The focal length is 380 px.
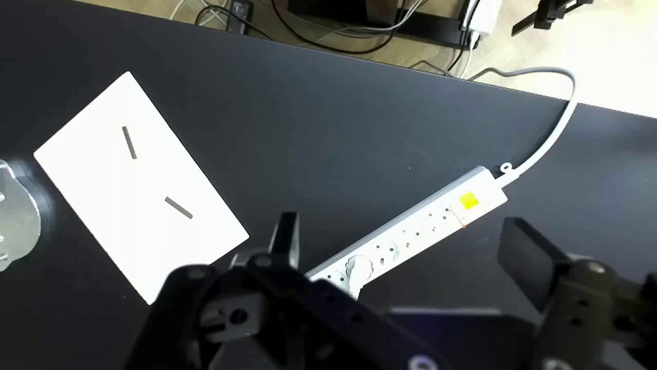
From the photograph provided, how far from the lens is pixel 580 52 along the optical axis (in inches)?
45.17

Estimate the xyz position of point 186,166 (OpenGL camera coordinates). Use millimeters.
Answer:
(-215, 30, -561)

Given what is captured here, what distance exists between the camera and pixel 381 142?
520 millimetres

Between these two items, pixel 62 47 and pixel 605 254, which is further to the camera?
pixel 62 47

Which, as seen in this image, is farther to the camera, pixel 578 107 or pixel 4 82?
pixel 4 82

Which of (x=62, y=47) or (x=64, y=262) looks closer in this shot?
(x=62, y=47)

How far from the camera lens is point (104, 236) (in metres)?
0.601

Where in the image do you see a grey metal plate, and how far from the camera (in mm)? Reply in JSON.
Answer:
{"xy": [18, 218], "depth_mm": 595}

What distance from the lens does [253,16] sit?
124.1 cm

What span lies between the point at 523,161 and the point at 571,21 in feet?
3.006

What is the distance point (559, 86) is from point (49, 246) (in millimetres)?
1371

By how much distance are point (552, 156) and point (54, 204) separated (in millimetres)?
743

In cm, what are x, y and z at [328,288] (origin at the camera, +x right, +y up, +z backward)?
(0.0, -2.6, -9.6)

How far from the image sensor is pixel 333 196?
21.36 inches

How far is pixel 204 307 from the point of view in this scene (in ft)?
0.310

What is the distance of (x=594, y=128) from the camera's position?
0.483 m

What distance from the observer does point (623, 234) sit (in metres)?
0.502

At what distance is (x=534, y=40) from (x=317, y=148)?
0.982 metres
